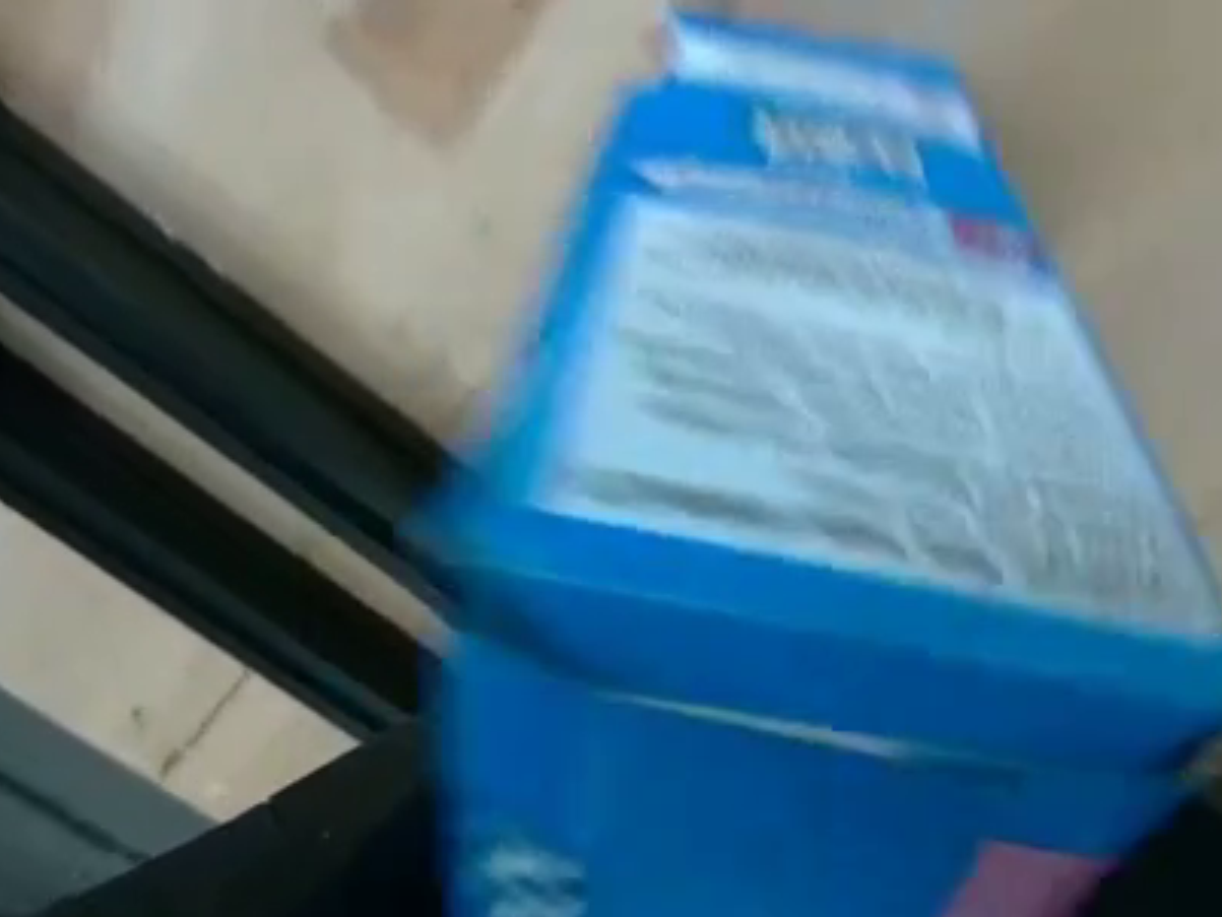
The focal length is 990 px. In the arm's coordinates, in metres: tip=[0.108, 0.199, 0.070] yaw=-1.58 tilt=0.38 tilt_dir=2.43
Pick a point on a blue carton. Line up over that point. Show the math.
Blue carton: at (839, 696)
Going straight down, the gripper lands at: (783, 729)
Error right in the image ≈ 0.008 m
Error up in the image ≈ 0.043 m
Image right, in the arm's axes = (cos(yaw), sin(yaw)) = (cos(-1.58), sin(-1.58)) = (-0.009, -1.000)
Image up, in the arm's axes = (-sin(yaw), cos(yaw)) = (1.000, -0.009)
Move = error right × image right + error up × image up = 0.008 × (-0.009, -1.000) + 0.043 × (1.000, -0.009) = (0.043, -0.008) m
New position = tip + move = (0.108, 0.199) + (0.043, -0.008) = (0.151, 0.191) m
Distance to move = √(0.043² + (-0.008)²) = 0.044 m
Lined up before moving (within 0.02 m)? 0.044 ≥ 0.02, so no
